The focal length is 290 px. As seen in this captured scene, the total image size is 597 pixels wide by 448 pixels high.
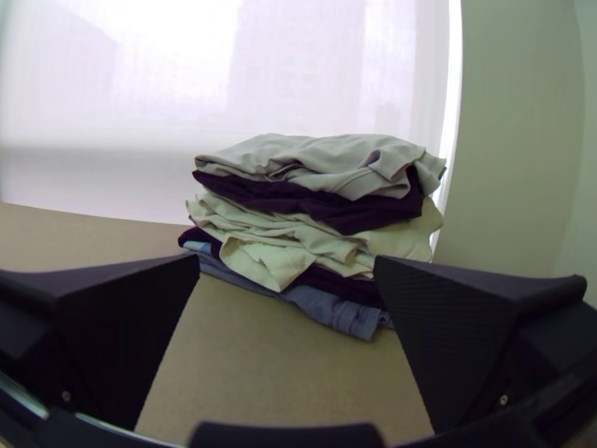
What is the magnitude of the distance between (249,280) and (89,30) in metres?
0.67

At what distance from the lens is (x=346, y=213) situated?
289 millimetres

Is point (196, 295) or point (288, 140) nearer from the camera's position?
point (196, 295)

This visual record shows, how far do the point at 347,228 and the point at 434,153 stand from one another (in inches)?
20.15

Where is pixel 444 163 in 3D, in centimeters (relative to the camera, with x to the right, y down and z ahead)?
(19.0, -7.4, 32.9)

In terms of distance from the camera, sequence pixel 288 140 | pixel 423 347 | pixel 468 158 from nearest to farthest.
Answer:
pixel 423 347 < pixel 288 140 < pixel 468 158

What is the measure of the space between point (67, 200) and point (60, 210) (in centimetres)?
4.0

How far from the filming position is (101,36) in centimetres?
42.7

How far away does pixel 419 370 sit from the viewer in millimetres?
76

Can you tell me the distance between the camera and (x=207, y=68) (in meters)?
0.51

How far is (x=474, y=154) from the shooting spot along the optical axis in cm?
60.6

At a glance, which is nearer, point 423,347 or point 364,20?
point 423,347

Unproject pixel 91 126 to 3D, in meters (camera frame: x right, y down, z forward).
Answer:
(-0.471, -0.207, 0.493)

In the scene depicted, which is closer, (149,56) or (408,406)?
(408,406)

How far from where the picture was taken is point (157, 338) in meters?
0.07

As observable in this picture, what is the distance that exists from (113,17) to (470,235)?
3.366ft

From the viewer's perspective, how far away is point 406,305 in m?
0.09

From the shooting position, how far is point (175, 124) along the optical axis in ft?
1.75

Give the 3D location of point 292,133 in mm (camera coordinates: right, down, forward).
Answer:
(-13, -191, 586)

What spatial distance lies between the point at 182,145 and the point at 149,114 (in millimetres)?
102

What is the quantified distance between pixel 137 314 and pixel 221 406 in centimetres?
17.7

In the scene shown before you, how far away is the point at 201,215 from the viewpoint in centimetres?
39.9

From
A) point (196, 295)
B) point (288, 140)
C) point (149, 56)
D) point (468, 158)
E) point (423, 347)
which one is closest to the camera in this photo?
point (423, 347)
